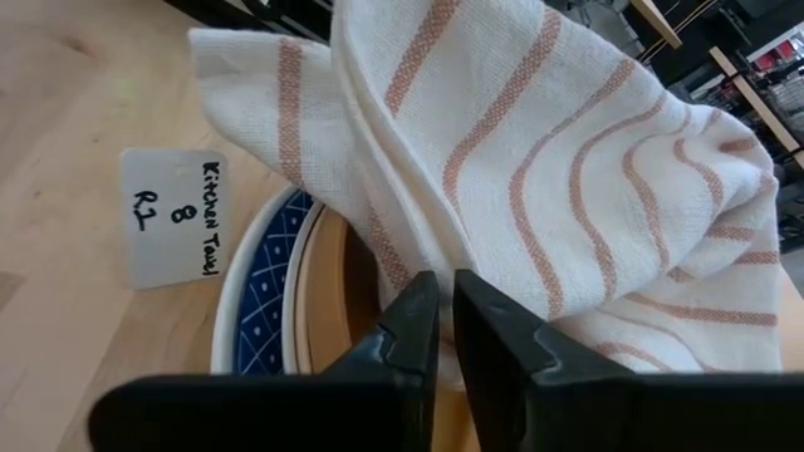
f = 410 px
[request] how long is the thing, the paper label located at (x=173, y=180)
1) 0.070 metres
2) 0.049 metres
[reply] 2
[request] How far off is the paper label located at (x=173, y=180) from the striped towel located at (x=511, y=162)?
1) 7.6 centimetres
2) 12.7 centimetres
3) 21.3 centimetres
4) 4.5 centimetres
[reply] 2
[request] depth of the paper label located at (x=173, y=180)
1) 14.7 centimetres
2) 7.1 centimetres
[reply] 1
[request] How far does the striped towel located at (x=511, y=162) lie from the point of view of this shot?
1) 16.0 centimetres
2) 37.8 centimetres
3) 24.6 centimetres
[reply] 1
